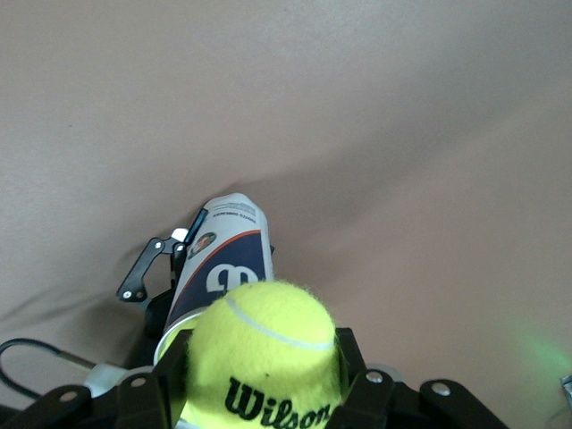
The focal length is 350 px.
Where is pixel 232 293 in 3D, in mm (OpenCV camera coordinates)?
(-23, 33, 147)

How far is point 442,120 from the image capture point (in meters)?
0.384

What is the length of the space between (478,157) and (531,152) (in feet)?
0.225

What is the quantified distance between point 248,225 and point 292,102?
0.151 meters

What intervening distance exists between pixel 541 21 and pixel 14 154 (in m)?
0.555

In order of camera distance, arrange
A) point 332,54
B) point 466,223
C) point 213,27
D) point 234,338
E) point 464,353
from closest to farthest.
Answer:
1. point 234,338
2. point 213,27
3. point 332,54
4. point 466,223
5. point 464,353

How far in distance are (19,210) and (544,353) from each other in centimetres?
72.8

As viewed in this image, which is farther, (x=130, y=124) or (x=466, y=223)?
(x=466, y=223)

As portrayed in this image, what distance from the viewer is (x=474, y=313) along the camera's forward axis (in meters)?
0.483

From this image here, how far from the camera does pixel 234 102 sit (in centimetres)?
35.0

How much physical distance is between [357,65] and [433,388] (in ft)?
1.068

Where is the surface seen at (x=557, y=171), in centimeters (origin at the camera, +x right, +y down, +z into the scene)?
(33.4, -5.6, 42.5)

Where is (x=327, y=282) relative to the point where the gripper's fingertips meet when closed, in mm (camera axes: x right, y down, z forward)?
(60, 24, 272)

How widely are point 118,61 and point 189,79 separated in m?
0.067

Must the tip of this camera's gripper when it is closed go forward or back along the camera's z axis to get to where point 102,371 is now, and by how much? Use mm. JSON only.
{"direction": "forward", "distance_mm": 45}

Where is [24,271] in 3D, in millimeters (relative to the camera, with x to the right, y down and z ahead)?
(-290, 61, 377)

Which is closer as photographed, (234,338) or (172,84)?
(234,338)

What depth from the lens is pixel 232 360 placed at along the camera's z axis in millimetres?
122

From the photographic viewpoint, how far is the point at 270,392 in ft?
0.390

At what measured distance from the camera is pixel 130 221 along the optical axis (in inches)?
14.82

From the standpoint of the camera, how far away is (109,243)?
14.99 inches

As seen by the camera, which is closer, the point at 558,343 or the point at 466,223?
the point at 466,223

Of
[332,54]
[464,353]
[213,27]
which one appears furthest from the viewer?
[464,353]

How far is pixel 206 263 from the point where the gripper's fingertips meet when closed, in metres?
0.073

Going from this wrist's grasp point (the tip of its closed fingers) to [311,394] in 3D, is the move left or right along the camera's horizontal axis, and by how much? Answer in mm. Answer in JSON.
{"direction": "right", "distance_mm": 19}

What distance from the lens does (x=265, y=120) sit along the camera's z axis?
0.360m

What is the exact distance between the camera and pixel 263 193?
38.6 cm
